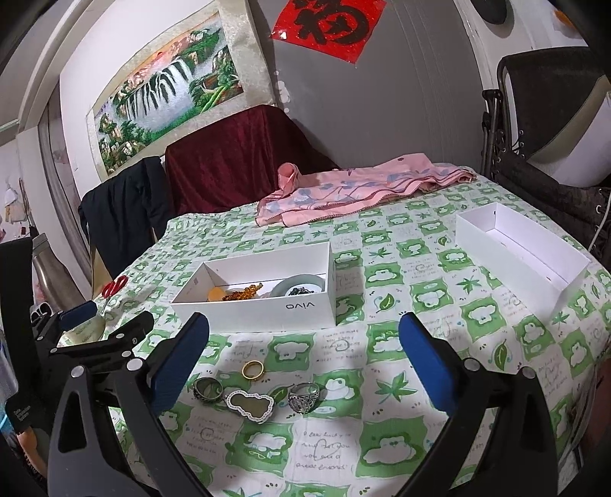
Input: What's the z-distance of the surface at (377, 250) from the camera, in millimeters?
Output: Somewhere near 314 mm.
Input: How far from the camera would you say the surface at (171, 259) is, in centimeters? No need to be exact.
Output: The surface at (171, 259) sits about 49 cm away.
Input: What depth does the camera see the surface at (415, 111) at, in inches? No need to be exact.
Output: That's 25 in.
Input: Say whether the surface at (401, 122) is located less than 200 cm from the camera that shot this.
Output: Yes
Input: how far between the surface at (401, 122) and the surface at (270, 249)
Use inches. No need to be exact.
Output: Straight line: 26 in.
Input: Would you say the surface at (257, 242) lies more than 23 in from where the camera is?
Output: No
